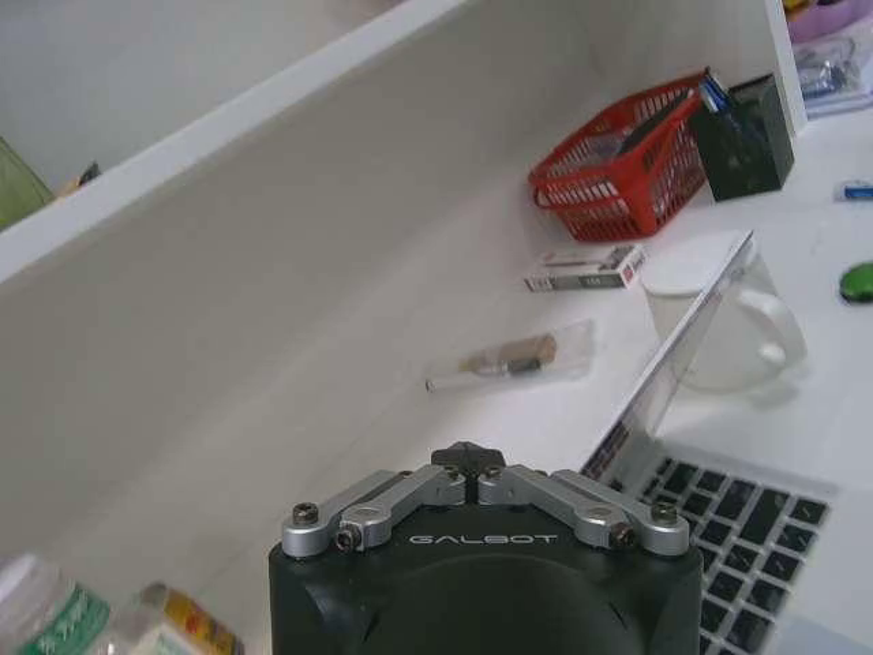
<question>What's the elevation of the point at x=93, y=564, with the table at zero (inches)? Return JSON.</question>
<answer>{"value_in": 3.8}</answer>
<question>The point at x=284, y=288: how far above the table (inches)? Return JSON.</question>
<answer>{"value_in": 7.5}</answer>
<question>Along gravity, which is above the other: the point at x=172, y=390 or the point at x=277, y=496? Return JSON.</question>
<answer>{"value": "point at x=172, y=390"}</answer>
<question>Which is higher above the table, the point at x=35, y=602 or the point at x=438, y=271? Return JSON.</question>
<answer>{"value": "point at x=35, y=602"}</answer>
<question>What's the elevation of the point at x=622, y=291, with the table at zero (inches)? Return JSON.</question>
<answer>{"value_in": 0.0}</answer>
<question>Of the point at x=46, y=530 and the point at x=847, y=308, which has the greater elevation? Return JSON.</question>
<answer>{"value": "point at x=46, y=530"}</answer>
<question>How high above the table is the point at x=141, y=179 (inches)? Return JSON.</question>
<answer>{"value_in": 13.1}</answer>
